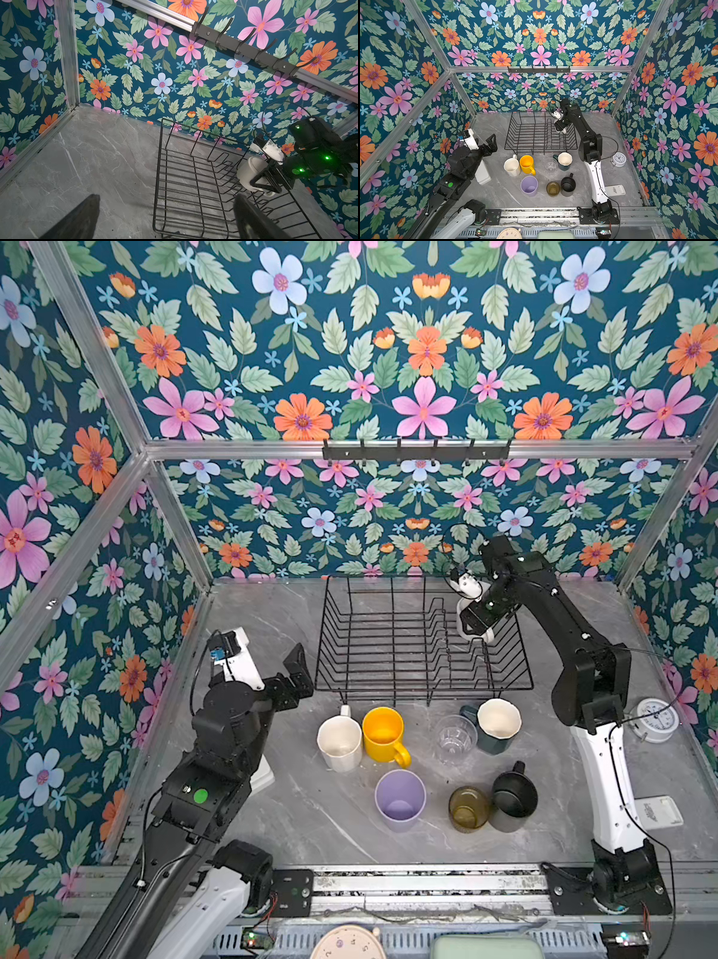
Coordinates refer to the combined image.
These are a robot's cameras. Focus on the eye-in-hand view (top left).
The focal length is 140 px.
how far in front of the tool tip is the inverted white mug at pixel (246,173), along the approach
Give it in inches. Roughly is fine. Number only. 10
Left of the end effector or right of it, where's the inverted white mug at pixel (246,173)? right
